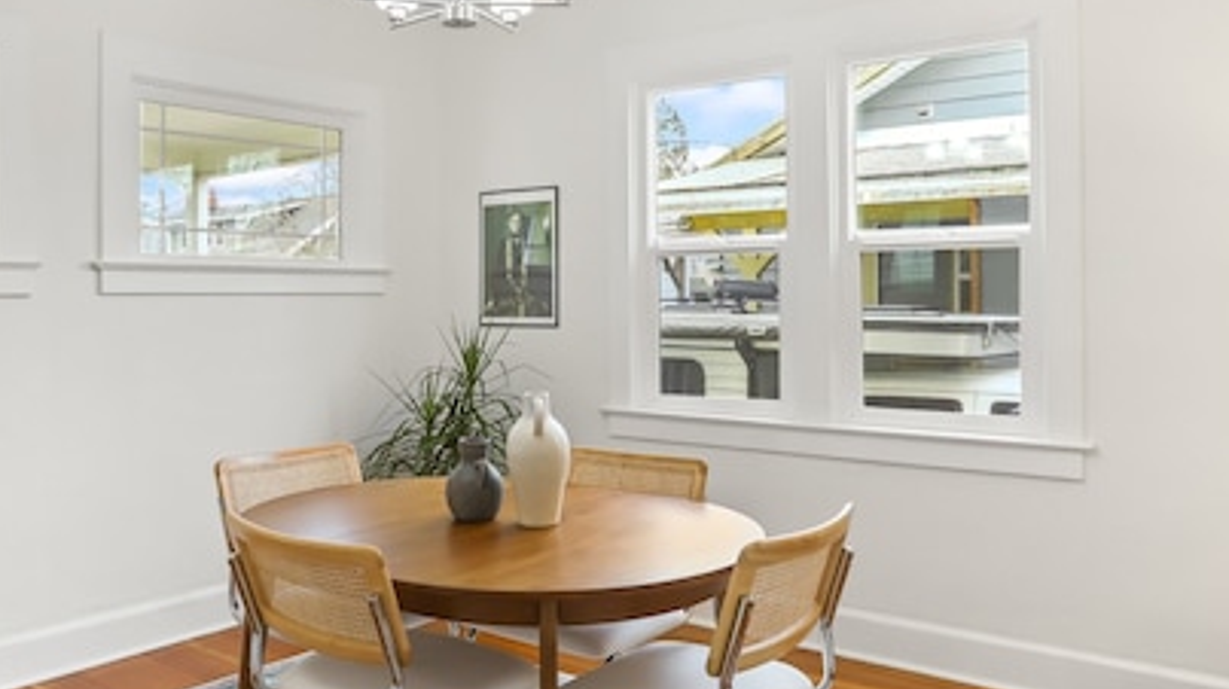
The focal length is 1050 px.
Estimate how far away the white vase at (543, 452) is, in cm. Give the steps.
Endpoints: (538, 392), (538, 528)
Real size ≈ 32.5 cm
Apparent size = 528 − 392 = 136 px
Distance from the camera = focal length × real size ÷ apparent size = 1050 × 32.5 ÷ 136 = 250.9 cm
